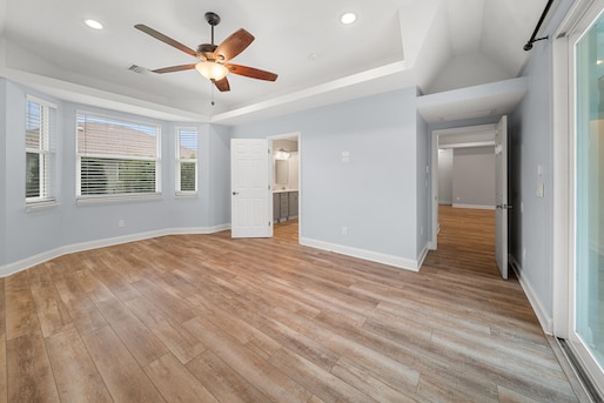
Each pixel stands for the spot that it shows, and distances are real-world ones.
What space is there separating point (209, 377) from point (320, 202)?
112 inches

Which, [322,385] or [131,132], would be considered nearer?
[322,385]

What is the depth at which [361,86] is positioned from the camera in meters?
2.98

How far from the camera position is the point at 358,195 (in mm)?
3562

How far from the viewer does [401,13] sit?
223 centimetres

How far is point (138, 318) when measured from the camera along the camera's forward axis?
2.07 metres

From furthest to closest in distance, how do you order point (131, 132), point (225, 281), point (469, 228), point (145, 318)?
point (469, 228), point (131, 132), point (225, 281), point (145, 318)

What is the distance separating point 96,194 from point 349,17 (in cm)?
480

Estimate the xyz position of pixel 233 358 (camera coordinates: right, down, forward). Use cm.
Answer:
(-47, 104, 164)

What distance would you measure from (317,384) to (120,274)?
2.85 metres

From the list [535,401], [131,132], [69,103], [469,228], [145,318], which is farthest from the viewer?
[469,228]

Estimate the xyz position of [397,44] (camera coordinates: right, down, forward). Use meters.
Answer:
(1.20, -2.02, 2.84)

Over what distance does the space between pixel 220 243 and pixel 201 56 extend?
10.5ft

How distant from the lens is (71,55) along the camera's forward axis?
117 inches

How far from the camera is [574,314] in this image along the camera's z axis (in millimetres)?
1814

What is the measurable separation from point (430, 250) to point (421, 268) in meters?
0.93

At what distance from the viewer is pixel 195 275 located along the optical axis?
297cm

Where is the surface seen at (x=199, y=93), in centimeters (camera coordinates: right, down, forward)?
(-211, -224, 455)

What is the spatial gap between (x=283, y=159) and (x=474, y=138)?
18.7ft

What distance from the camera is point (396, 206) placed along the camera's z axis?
10.6 ft

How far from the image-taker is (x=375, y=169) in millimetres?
3372

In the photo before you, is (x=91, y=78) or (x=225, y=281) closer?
(x=225, y=281)

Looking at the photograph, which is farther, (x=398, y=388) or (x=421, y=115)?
(x=421, y=115)
